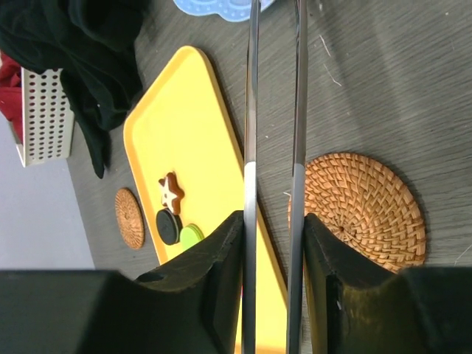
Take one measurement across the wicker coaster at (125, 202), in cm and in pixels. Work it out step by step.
Actual size ≈ 9.5 cm
Edge pixels: (121, 188), (137, 248)
Size in the image = √((137 − 121)² + (248 − 188)²) = 62 px
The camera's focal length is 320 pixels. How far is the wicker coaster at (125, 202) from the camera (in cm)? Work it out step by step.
Depth = focal length × actual size / size in the image = 320 × 9.5 / 62 = 49.0 cm
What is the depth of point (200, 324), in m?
0.06
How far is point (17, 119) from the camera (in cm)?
59.5
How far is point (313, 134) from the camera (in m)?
0.23
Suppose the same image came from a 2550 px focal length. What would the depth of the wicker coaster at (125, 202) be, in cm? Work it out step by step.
Depth = focal length × actual size / size in the image = 2550 × 9.5 / 62 = 390.7 cm
